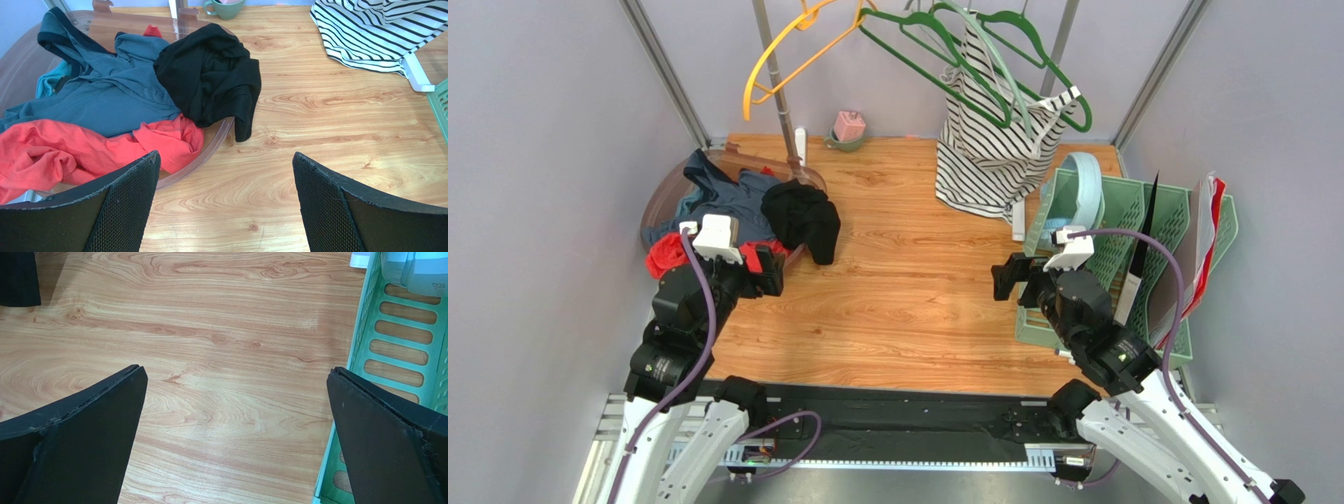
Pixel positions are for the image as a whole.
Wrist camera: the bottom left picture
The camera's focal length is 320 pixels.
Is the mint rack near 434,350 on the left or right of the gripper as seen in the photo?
Should be right.
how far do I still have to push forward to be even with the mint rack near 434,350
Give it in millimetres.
That'd be 113 mm.
